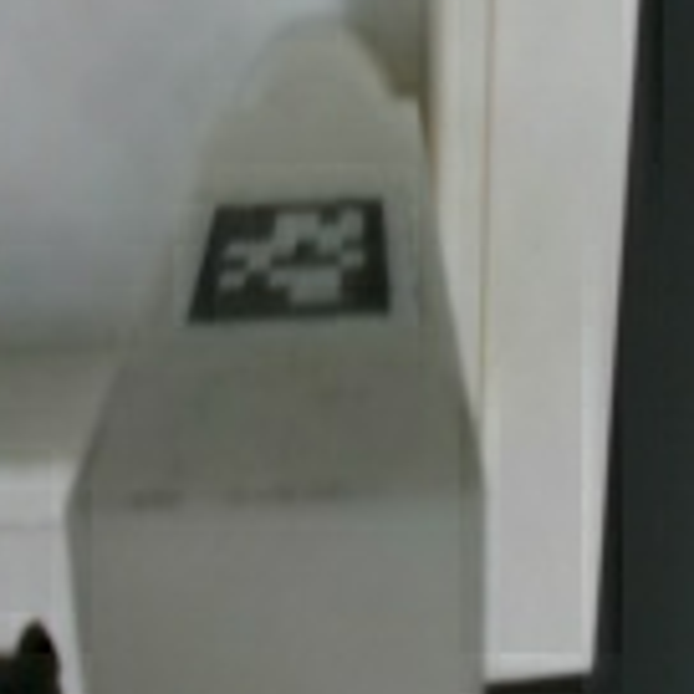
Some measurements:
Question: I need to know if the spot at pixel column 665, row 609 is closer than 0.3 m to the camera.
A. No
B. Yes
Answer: B. Yes

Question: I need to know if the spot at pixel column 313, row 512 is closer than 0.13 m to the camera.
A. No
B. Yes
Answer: B. Yes

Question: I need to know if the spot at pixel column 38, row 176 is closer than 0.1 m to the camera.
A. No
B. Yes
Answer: A. No

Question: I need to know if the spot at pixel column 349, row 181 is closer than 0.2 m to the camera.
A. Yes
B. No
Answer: A. Yes

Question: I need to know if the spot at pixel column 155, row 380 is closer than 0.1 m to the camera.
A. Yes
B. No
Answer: A. Yes

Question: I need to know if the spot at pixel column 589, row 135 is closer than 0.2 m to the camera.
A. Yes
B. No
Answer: A. Yes

